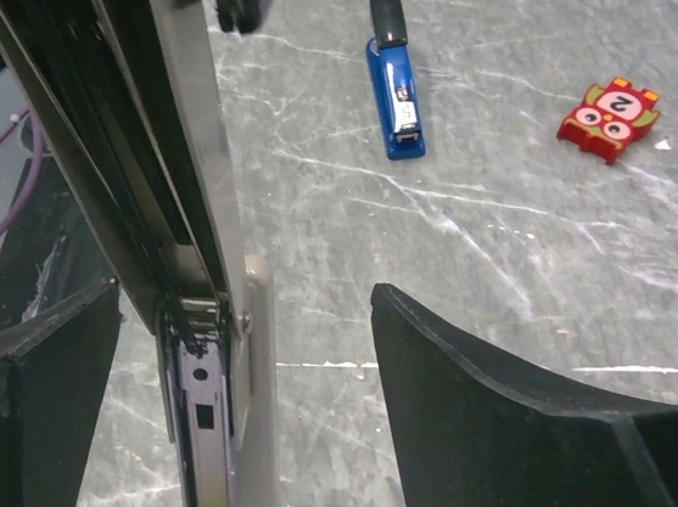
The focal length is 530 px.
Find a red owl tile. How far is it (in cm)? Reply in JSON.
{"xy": [608, 119], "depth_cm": 41.4}
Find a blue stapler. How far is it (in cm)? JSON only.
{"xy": [394, 94], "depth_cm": 45.0}
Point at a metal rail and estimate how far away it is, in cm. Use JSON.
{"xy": [163, 158], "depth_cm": 8.6}
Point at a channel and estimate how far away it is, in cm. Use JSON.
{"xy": [206, 427], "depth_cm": 12.6}
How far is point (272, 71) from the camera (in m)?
0.541
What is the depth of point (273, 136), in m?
0.495
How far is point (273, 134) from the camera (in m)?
0.497
